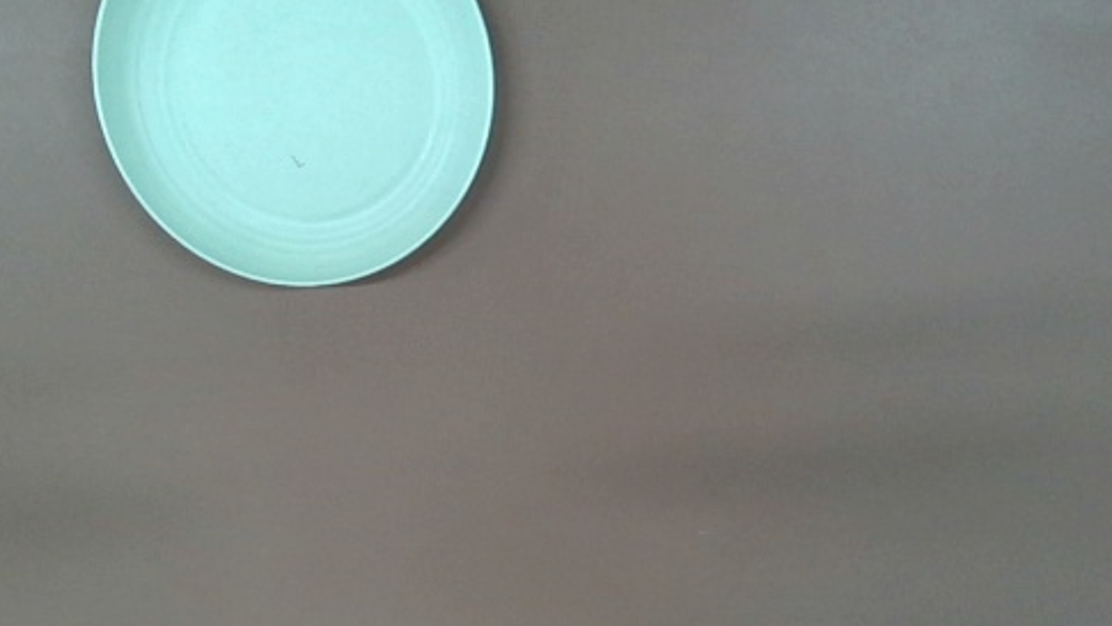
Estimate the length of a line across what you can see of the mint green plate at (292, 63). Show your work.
Physical size ≈ 22.6 cm
Opposite edges: (95, 76), (491, 76)
Size in pixels = 491 - 95 = 396 px
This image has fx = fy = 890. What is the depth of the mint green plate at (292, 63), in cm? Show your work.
Depth = focal length × physical size / size in pixels = 890 × 22.6 / 396 = 50.8 cm
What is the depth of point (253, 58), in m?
0.516
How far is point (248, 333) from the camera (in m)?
0.566
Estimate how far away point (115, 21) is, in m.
0.497
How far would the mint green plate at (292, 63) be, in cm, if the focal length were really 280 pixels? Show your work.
Depth = focal length × physical size / size in pixels = 280 × 22.6 / 396 = 16.0 cm
